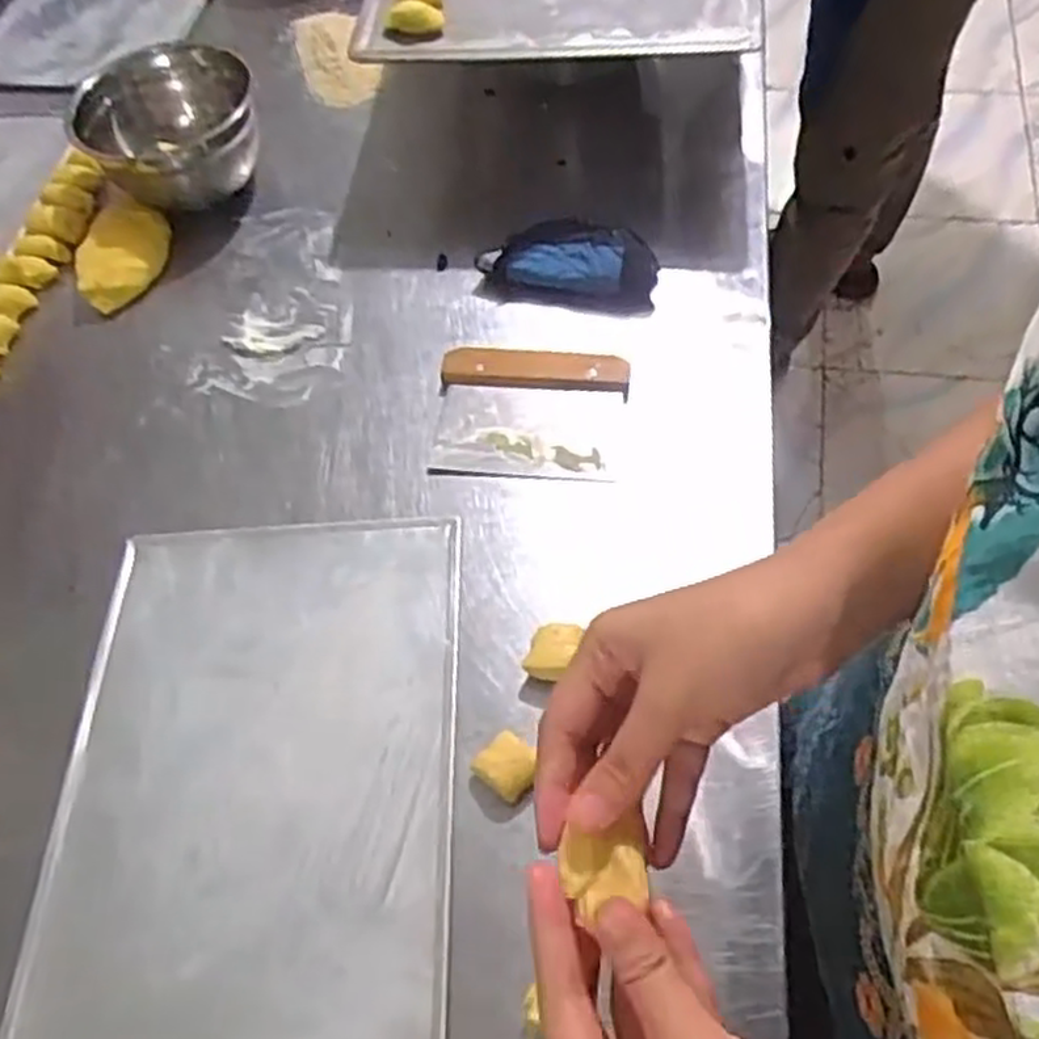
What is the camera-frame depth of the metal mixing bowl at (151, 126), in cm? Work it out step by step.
Edges: (65, 127), (258, 127)
Actual size across the line of sight ≈ 18.3 cm
Apparent size = 258 − 65 = 193 px
Focal length ≈ 900 px
Distance = focal length × actual size ÷ apparent size = 900 × 18.3 ÷ 193 = 85.3 cm
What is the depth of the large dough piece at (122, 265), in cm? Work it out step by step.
Edges: (157, 210), (98, 312)
Actual size across the line of sight ≈ 10.7 cm
Apparent size = √((157 − 98)² + (312 − 210)²) = 118 px
Distance = focal length × actual size ÷ apparent size = 900 × 10.7 ÷ 118 = 81.6 cm
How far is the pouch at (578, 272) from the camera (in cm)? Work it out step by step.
Edges: (478, 255), (657, 282)
Actual size across the line of sight ≈ 15.5 cm
Apparent size = √((657 − 478)² + (282 − 255)²) = 181 px
Distance = focal length × actual size ÷ apparent size = 900 × 15.5 ÷ 181 = 77.1 cm
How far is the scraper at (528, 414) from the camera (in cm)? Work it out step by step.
Edges: (440, 409), (625, 420)
Actual size across the line of sight ≈ 14.5 cm
Apparent size = √((625 − 440)² + (420 − 409)²) = 185 px
Distance = focal length × actual size ÷ apparent size = 900 × 14.5 ÷ 185 = 70.5 cm
